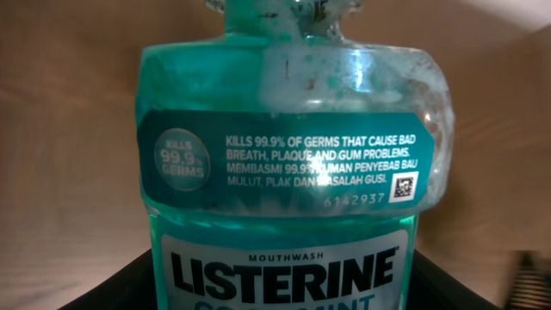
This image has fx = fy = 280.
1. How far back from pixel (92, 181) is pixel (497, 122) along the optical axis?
319 millimeters
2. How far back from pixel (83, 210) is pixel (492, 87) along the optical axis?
333 millimeters
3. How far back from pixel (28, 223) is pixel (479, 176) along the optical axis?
295 millimeters
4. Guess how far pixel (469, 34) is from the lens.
608 millimeters
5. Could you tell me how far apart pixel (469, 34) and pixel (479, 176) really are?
312 millimeters
